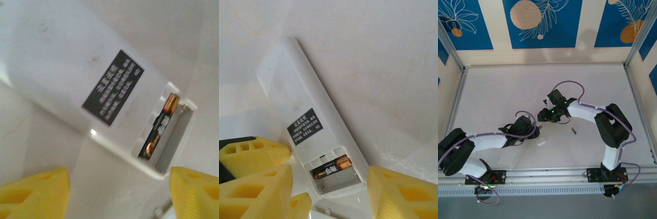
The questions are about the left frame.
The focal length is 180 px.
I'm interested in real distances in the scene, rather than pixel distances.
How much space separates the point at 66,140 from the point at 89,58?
0.148 ft

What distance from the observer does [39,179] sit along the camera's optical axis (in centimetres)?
7.8

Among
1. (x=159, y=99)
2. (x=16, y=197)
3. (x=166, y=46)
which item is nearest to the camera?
(x=16, y=197)

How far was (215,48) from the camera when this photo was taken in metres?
0.147

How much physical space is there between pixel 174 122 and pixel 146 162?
0.037 m

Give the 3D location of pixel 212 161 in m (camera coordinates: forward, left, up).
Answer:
(0.140, -0.083, -0.042)

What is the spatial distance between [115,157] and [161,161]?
0.029 m

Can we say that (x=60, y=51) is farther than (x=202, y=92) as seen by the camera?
No

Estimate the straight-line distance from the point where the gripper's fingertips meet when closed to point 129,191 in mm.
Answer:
25

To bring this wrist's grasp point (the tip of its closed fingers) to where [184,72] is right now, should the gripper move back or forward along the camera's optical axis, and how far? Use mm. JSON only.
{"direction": "forward", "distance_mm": 40}

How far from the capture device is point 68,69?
8.2 cm

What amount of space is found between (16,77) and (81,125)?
0.034 meters

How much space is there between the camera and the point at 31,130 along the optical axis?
0.092m

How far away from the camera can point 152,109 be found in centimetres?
9.9

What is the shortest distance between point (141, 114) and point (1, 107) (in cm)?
7.0

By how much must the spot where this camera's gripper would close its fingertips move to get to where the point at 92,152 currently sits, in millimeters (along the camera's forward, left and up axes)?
(10, 15, 10)

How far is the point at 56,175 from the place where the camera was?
81 millimetres

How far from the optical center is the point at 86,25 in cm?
8.6

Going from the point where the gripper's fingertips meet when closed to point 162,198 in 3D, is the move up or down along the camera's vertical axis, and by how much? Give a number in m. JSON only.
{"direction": "down", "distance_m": 0.026}

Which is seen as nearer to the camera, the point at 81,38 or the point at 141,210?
the point at 81,38

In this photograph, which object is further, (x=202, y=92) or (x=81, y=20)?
(x=202, y=92)

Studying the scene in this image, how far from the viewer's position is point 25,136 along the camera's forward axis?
91 millimetres

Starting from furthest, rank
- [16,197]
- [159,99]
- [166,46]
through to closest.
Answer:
1. [166,46]
2. [159,99]
3. [16,197]

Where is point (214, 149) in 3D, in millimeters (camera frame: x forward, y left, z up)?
(141, -85, -32)

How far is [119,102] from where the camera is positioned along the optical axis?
0.297ft

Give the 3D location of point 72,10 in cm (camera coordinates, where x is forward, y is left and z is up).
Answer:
(8.4, 1.7, 4.7)

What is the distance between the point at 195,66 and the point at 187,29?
1.18 inches
